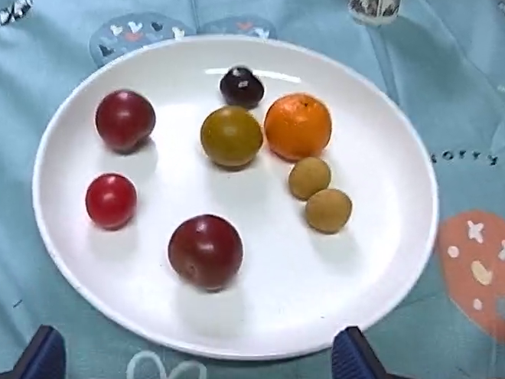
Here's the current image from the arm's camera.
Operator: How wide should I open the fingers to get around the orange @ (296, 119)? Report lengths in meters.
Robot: 0.05 m
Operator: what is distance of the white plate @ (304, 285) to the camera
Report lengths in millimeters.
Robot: 266 mm
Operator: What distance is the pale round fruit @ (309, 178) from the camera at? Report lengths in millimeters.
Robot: 286 mm
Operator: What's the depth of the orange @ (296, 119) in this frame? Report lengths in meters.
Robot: 0.30 m
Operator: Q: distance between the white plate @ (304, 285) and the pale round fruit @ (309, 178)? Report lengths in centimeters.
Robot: 7 cm
